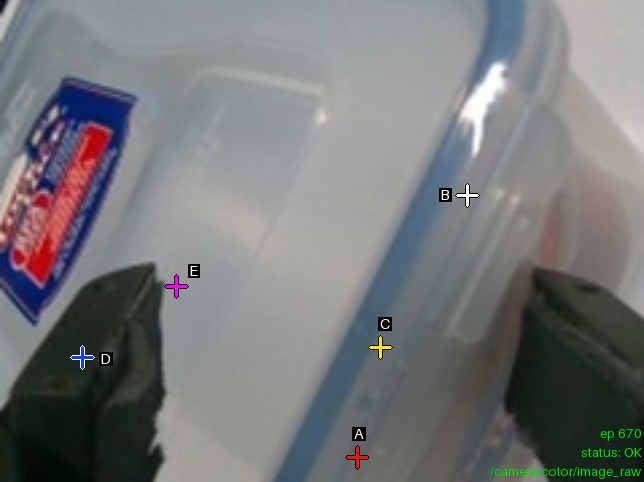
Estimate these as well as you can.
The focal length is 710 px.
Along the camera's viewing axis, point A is 9 cm out.
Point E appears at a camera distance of 11 cm.
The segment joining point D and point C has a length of 4 cm.
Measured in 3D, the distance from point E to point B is 5 cm.
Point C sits 9 cm from the camera.
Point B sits 9 cm from the camera.
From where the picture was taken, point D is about 7 cm away.
